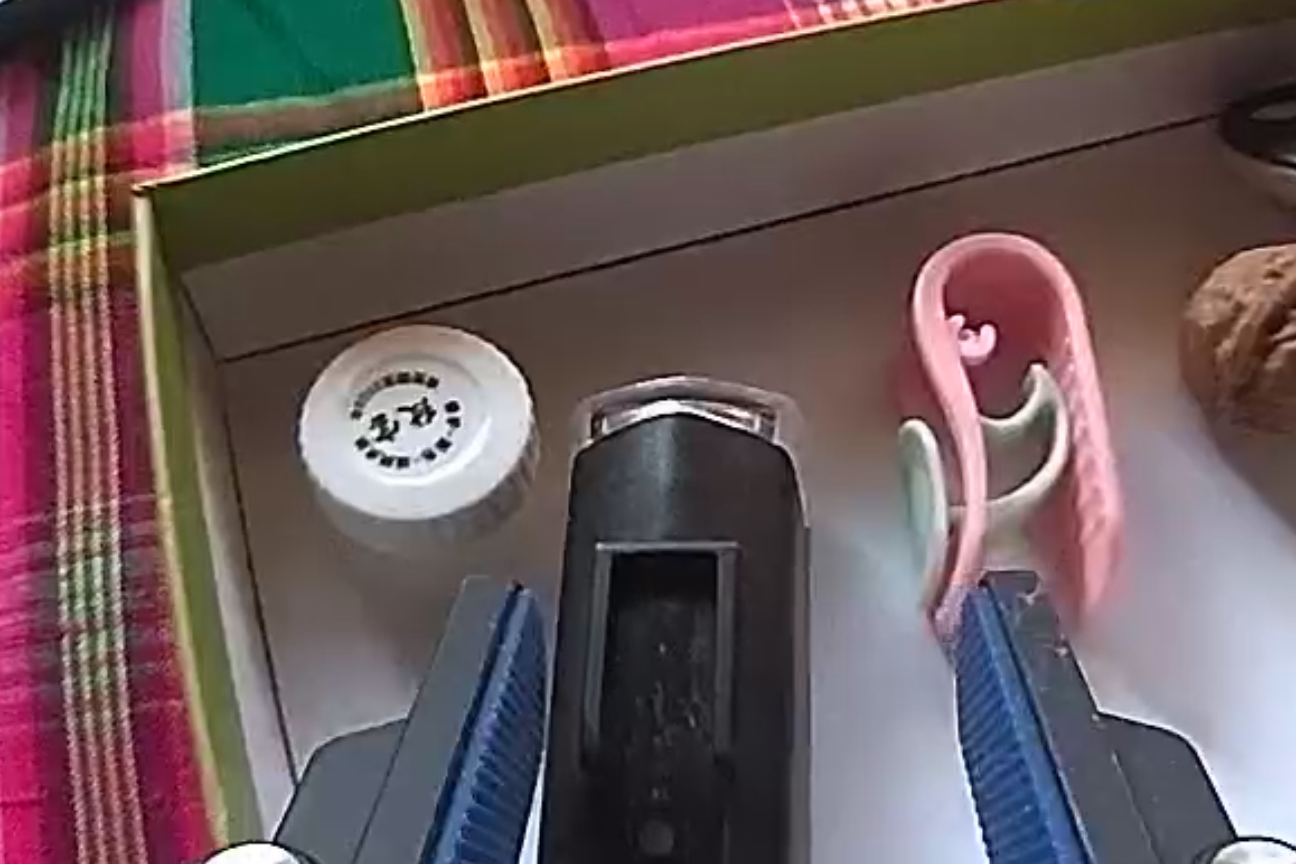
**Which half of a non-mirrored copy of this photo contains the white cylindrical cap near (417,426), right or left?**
Left

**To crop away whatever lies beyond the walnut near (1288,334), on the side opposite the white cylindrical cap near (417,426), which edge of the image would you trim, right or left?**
Right

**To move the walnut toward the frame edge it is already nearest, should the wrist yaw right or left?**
Left

